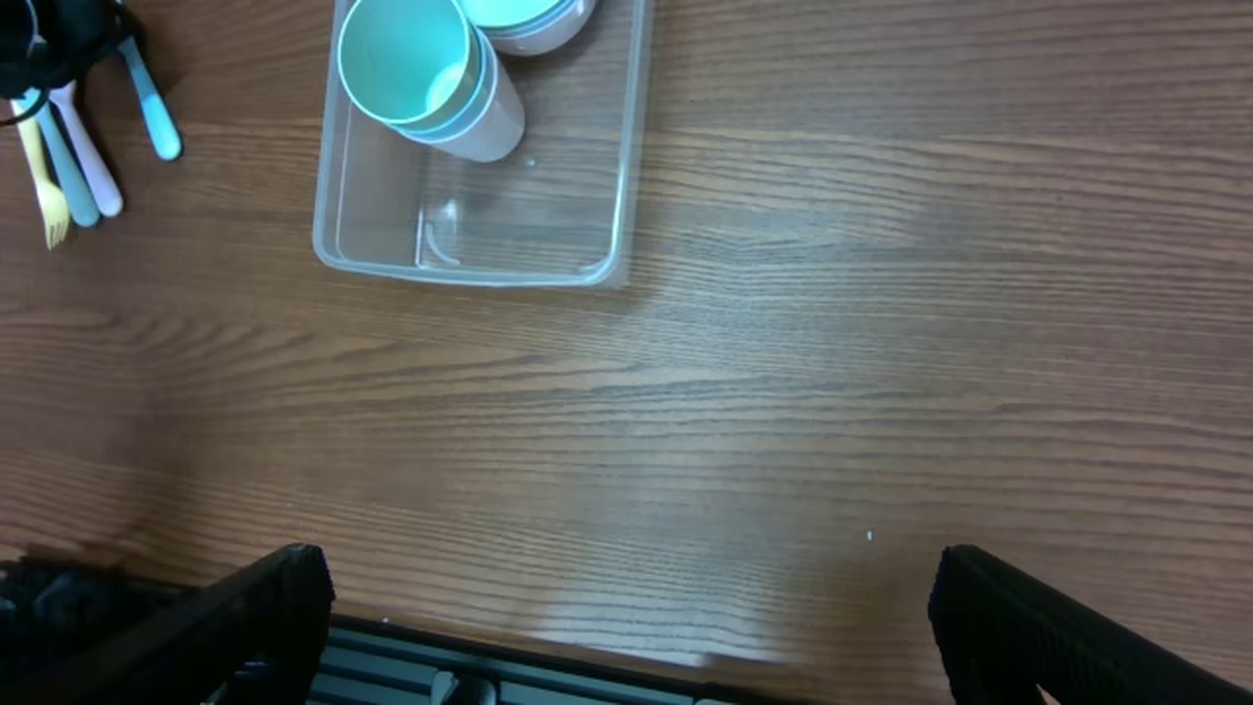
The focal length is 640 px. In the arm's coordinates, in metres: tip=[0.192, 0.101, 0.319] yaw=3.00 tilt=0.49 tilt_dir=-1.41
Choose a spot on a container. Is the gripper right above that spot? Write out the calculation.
Container: at (437, 218)
Spot straight below the gripper: (702, 419)
Offset right in the picture ≈ -0.192 m
Offset up in the picture ≈ 0.143 m
Picture right, in the arm's axes = (cos(yaw), sin(yaw)) = (cos(3.00), sin(3.00)) = (-0.990, 0.141)
Picture up, in the arm's axes = (-sin(yaw), cos(yaw)) = (-0.141, -0.990)
Move = offset right × picture right + offset up × picture up = -0.192 × (-0.990, 0.141) + 0.143 × (-0.141, -0.990) = (0.170, -0.169) m
New position = tip + move = (0.192, 0.101) + (0.170, -0.169) = (0.362, -0.068) m
Length of the move = √(0.170² + (-0.169)²) = 0.240 m
Lined up (within 0.02 m)? 0.240 ≥ 0.02, so no
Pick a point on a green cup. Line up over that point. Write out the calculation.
Green cup: at (412, 57)
Spot straight below the gripper: (702, 419)
Offset right in the picture ≈ -0.166 m
Offset up in the picture ≈ 0.216 m
Picture right, in the arm's axes = (cos(yaw), sin(yaw)) = (cos(3.00), sin(3.00)) = (-0.990, 0.141)
Picture up, in the arm's axes = (-sin(yaw), cos(yaw)) = (-0.141, -0.990)
Move = offset right × picture right + offset up × picture up = -0.166 × (-0.990, 0.141) + 0.216 × (-0.141, -0.990) = (0.134, -0.237) m
New position = tip + move = (0.192, 0.101) + (0.134, -0.237) = (0.326, -0.136) m
Length of the move = √(0.134² + (-0.237)²) = 0.272 m
Already lined up (within 0.02 m)? 0.272 ≥ 0.02, so no
